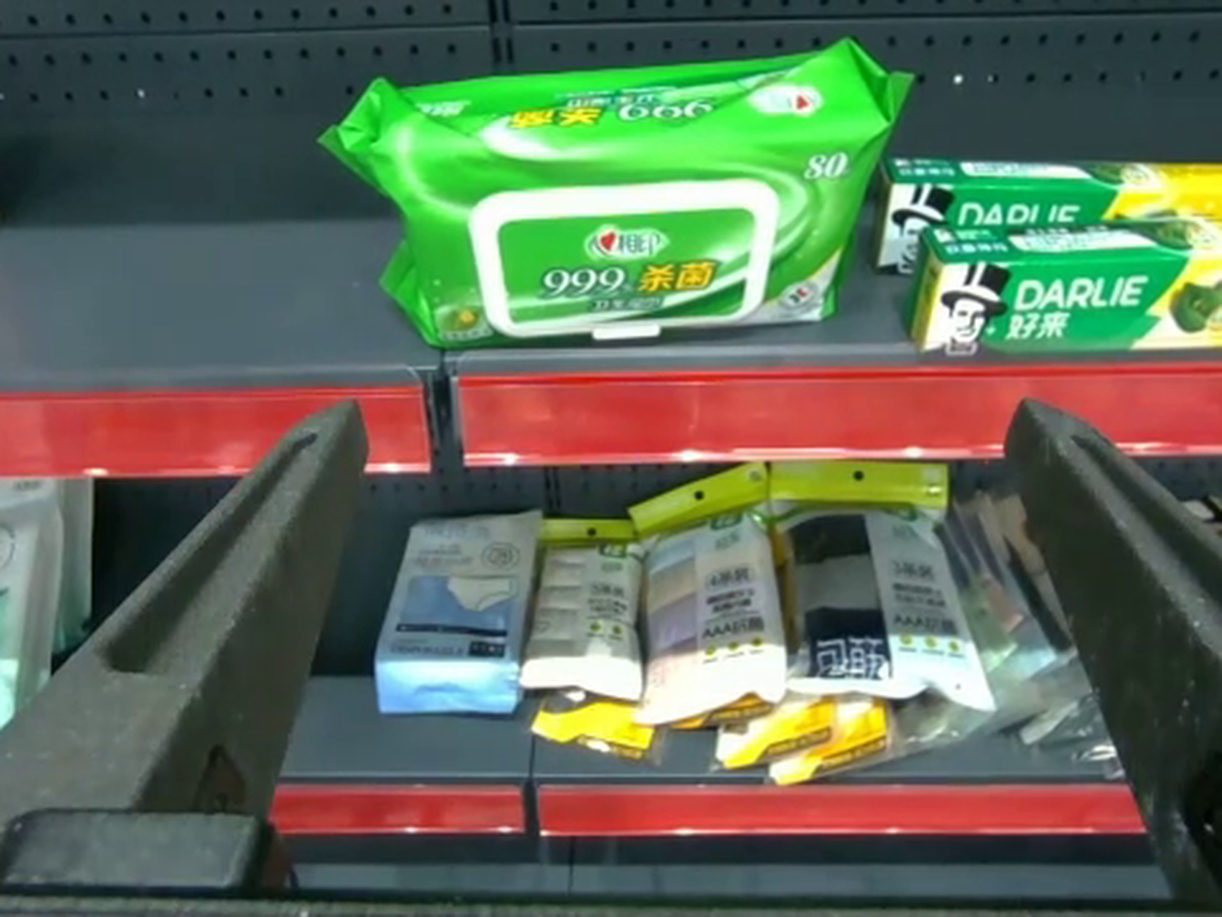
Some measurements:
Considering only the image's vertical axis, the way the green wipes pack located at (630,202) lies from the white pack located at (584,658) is up.
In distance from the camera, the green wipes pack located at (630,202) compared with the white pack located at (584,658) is closer.
